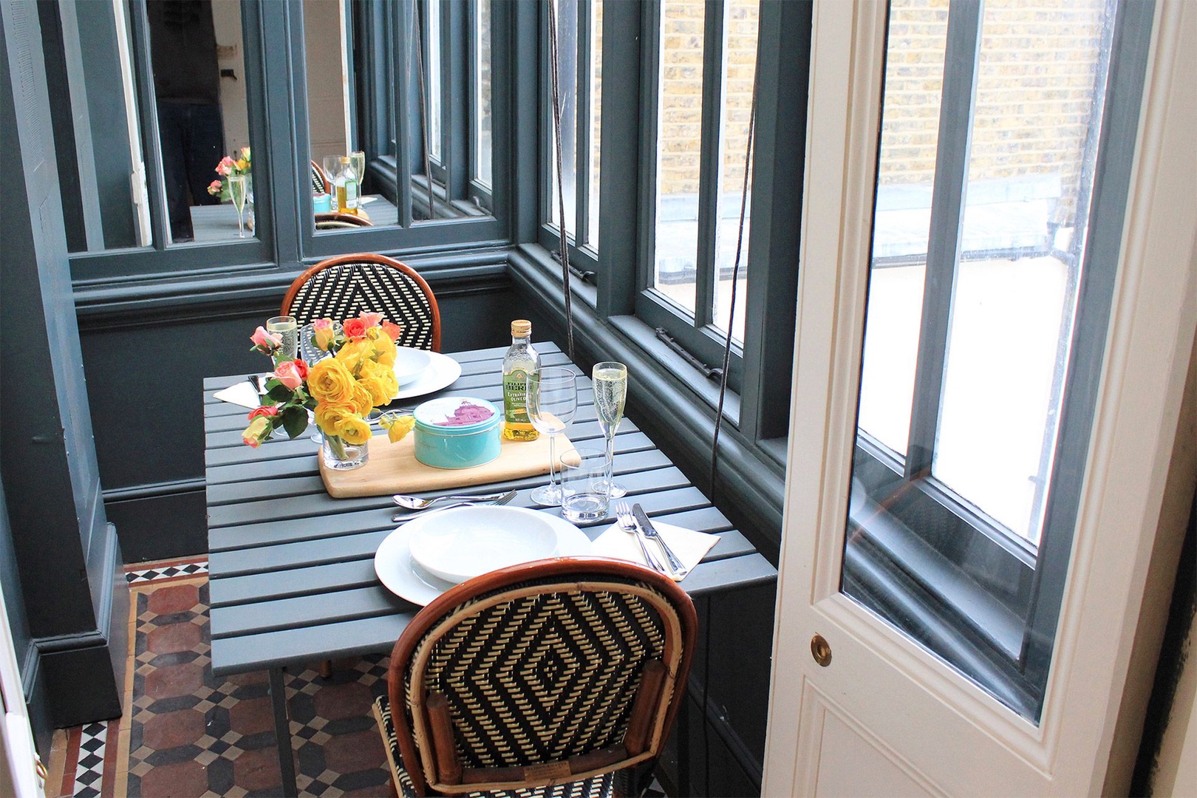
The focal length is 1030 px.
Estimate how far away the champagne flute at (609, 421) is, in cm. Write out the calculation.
Opposite edges: (611, 362), (611, 498)
Real size ~ 23.5 cm
Apparent size = 498 - 362 = 136 px
Depth = focal length * real size / apparent size = 1030 * 23.5 / 136 = 178.0 cm
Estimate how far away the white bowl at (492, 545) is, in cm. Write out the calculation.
Opposite edges: (412, 558), (545, 520)
Real size ~ 22.1 cm
Apparent size = sqrt((545 - 412)**2 + (558 - 520)**2) = 138 px
Depth = focal length * real size / apparent size = 1030 * 22.1 / 138 = 164.9 cm
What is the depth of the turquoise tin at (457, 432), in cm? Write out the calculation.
Opposite edges: (414, 432), (501, 432)
Real size ~ 16.3 cm
Apparent size = 501 - 414 = 87 px
Depth = focal length * real size / apparent size = 1030 * 16.3 / 87 = 193.0 cm
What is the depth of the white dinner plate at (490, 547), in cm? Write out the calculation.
Opposite edges: (382, 583), (572, 524)
Real size ~ 30.6 cm
Apparent size = sqrt((572 - 382)**2 + (583 - 524)**2) = 199 px
Depth = focal length * real size / apparent size = 1030 * 30.6 / 199 = 158.4 cm
